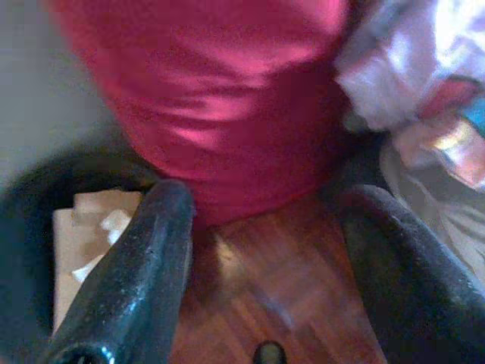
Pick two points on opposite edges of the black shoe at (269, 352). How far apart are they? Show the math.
True size ~ 5.9 cm
Edge pixels: (255, 352), (284, 352)
Apparent size = 284 - 255 = 29 px
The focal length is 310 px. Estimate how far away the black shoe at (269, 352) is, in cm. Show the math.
Distance = focal length * true size / apparent size = 310 * 5.9 / 29 = 63.1 cm
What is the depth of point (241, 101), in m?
0.370
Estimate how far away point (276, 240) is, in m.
0.716
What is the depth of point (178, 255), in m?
0.077
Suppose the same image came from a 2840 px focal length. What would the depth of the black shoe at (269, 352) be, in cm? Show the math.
Distance = focal length * true size / apparent size = 2840 * 5.9 / 29 = 577.8 cm
